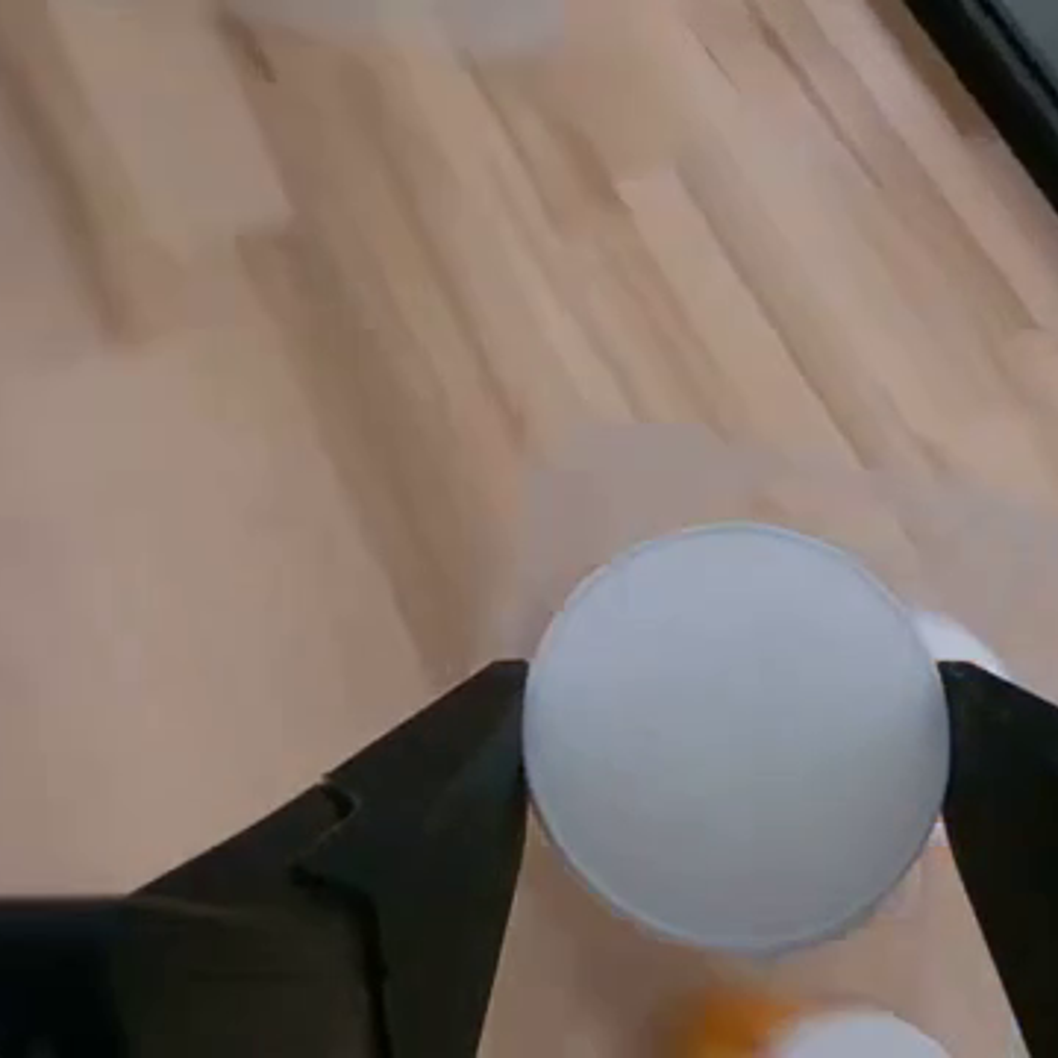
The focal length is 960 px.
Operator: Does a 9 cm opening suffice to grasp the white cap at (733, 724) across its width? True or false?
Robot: True
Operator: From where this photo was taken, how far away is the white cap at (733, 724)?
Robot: 0.097 m
